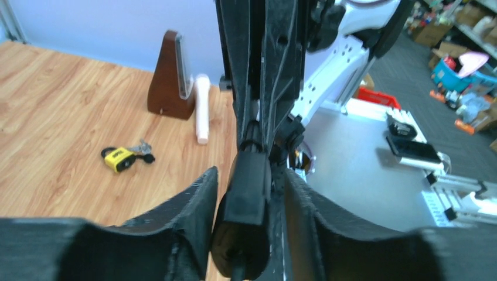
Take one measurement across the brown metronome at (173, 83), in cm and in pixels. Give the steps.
True span ≈ 18.8 cm
Edges: (167, 116), (183, 41)
Span in pixels = sqrt((183 - 167)^2 + (116 - 41)^2) = 77 px
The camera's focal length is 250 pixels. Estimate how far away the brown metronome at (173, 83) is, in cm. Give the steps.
Distance = focal length * true span / span in pixels = 250 * 18.8 / 77 = 61.0 cm
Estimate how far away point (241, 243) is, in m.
0.105
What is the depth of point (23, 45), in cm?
68.7
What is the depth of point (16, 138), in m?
0.503
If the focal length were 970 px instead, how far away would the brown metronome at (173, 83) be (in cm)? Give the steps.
Distance = focal length * true span / span in pixels = 970 * 18.8 / 77 = 236.8 cm
